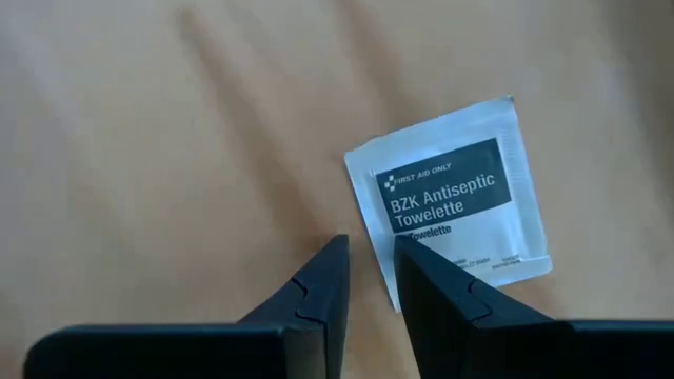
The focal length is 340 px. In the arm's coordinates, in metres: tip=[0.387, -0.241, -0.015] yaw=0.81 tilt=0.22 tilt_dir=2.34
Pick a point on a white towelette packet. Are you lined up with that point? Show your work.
White towelette packet: at (448, 195)
Where the gripper would land: (376, 248)
Gap right in the picture ≈ 0.017 m
Gap up in the picture ≈ 0.019 m
Picture right, in the arm's axes = (cos(yaw), sin(yaw)) = (cos(0.81), sin(0.81)) = (0.689, 0.724)
Picture up, in the arm's axes = (-sin(yaw), cos(yaw)) = (-0.724, 0.689)
Move = gap right × picture right + gap up × picture up = 0.017 × (0.689, 0.724) + 0.019 × (-0.724, 0.689) = (-0.002, 0.025) m
Target = tip + move = (0.387, -0.241) + (-0.002, 0.025) = (0.385, -0.216) m
Length of the move = √((-0.002)² + 0.025²) = 0.025 m
Lined up (within 0.02 m)? 0.025 ≥ 0.02, so no
